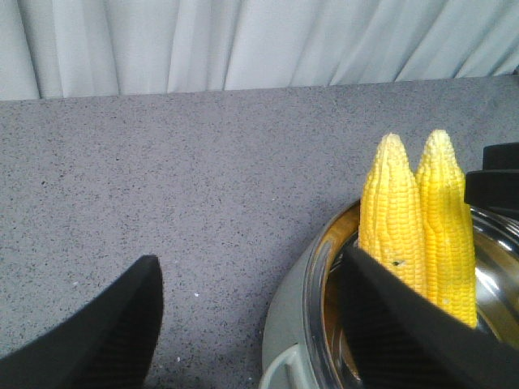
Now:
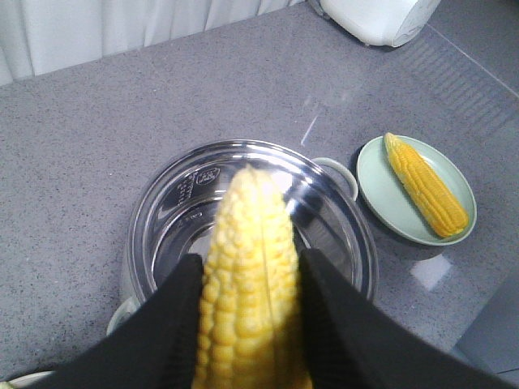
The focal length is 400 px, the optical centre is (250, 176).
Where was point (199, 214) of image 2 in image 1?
hidden
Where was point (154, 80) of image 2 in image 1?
[334, 118]
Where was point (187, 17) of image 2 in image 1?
[382, 64]
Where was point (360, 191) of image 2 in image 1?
out of view
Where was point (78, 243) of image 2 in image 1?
[226, 261]
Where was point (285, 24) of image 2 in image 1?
[486, 92]
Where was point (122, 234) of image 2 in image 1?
[272, 267]
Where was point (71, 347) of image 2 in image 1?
[195, 377]
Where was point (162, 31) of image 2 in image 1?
[353, 73]
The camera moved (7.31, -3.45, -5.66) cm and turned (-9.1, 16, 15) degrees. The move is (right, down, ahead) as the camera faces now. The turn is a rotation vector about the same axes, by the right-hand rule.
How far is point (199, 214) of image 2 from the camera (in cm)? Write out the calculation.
Match in image 1: hidden, so can't triangulate
Depth ~ 42.9 cm
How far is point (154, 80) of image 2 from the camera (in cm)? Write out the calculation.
Match in image 1: (334, 118)
Lens distortion: small
Without the rotation = (334, 118) rotated by (9.1, -16, -15) degrees = (196, 47)
Disparity in x = 196 - 154 = 42 px
Pixels from centre = 196 - 250 = -54 px
Depth = (focal length * move right - pixels from centre * move ahead) / disparity = (400 * 7.31 - (-54) * (-5.66)) / 42 = (2924 - 305.64) / 42 = 2618.36 / 42 = 62.3 cm
